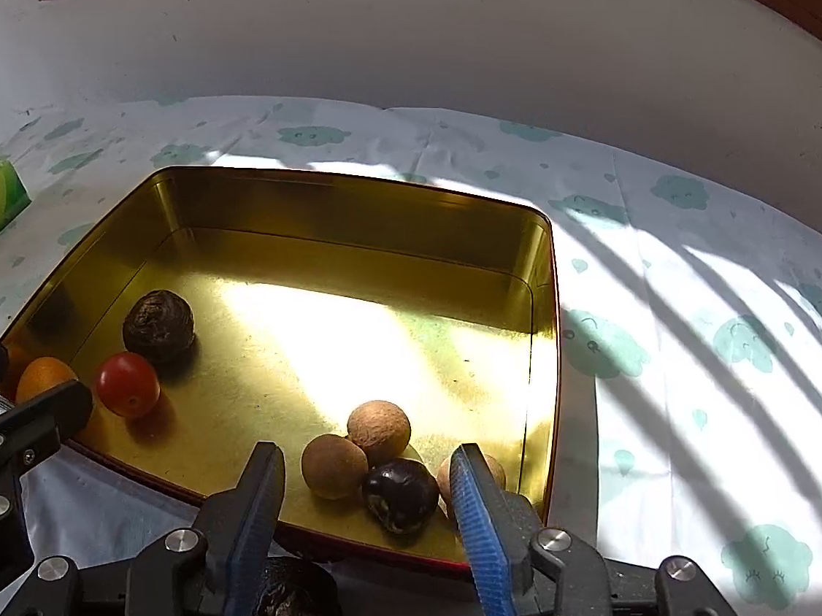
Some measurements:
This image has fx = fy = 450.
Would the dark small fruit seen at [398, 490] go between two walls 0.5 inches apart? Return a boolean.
false
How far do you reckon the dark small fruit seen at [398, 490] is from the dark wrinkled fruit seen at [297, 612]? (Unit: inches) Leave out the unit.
2.1
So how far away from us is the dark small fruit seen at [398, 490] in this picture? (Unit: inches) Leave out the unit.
5.9
